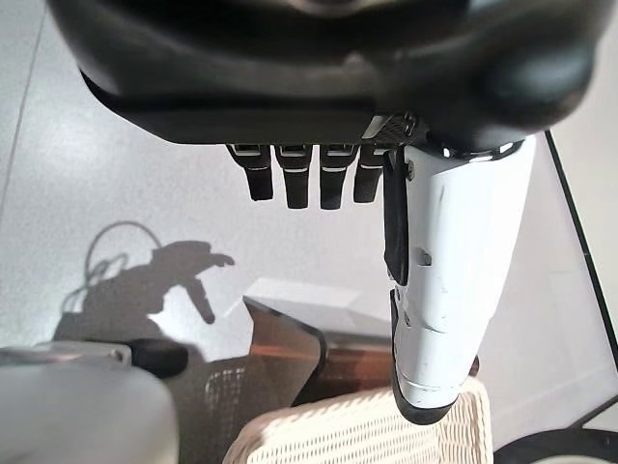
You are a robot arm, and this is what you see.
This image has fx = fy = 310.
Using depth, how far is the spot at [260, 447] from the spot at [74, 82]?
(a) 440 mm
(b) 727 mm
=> b
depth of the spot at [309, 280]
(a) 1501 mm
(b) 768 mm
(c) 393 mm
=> b
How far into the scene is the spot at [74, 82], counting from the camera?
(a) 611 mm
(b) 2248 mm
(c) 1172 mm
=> a
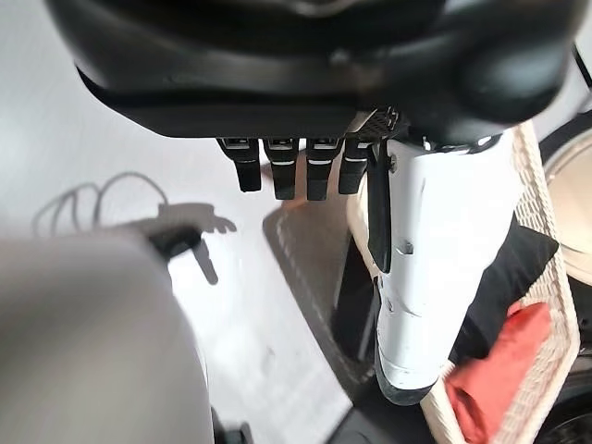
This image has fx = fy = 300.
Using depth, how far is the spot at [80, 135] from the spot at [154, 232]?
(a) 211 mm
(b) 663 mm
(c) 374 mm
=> a
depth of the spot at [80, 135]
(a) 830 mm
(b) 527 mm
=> b
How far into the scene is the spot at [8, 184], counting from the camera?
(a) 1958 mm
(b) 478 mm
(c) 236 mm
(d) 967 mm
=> b
